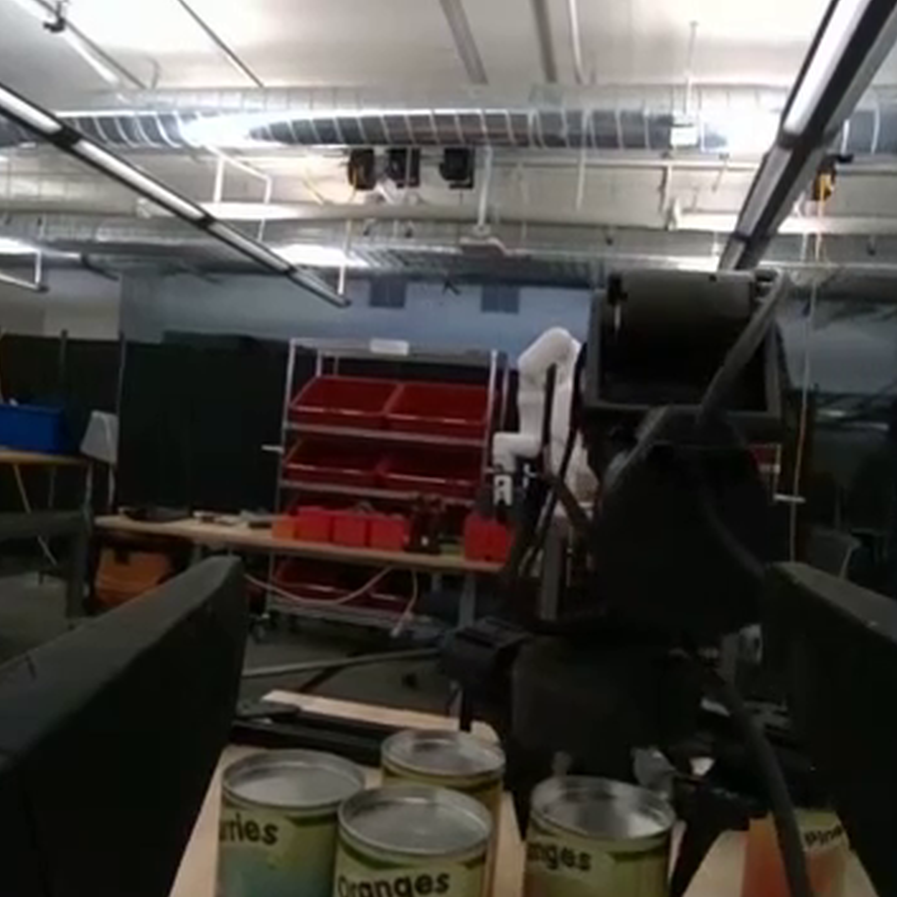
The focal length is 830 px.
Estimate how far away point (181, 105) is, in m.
3.826
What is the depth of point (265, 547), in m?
3.316
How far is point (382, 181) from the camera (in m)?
4.772
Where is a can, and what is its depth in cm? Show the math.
Location: (600, 822)
Edge pixels: (527, 844), (667, 844)
Apparent size = 667 - 527 = 140 px
True size: about 5.4 cm
Depth = focal length * true size / apparent size = 830 * 5.4 / 140 = 32.0 cm
